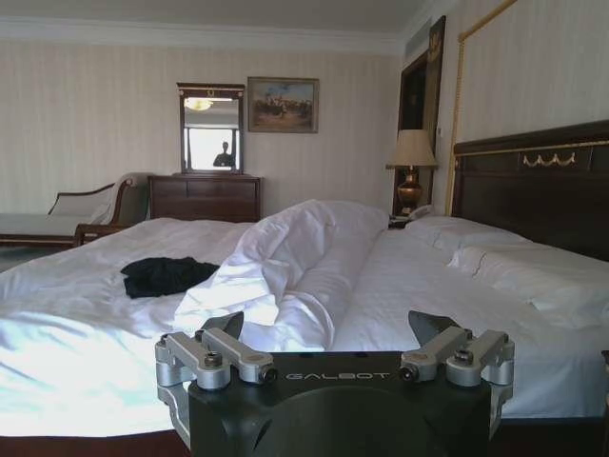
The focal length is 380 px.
deeper of the clothes at 166,276 and the bunched white duvet at 286,266 = the clothes
nearest to cam (the spot at pixel 322,54|the spot at pixel 139,436) = the spot at pixel 139,436
camera proximity the spot at pixel 17,71 vs the spot at pixel 24,341 = the spot at pixel 24,341
line length the clothes at 166,276 to the spot at pixel 322,54 = 3808 millimeters
